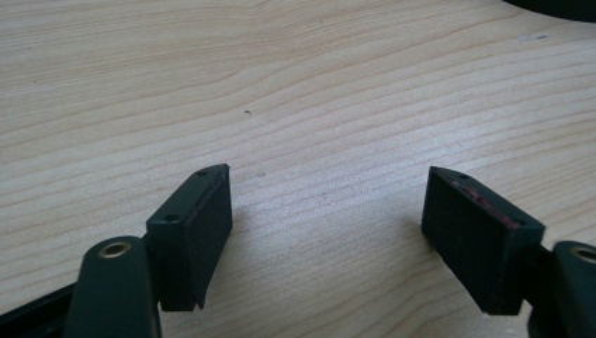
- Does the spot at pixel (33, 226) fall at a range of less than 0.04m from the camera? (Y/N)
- N
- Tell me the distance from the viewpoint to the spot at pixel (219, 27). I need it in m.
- 0.160m
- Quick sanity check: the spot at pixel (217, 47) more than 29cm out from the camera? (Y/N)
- N
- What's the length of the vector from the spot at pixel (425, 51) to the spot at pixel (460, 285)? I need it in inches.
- 4.4in
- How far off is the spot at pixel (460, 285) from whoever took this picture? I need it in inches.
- 4.0in
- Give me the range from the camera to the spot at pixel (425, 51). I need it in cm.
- 15.3cm
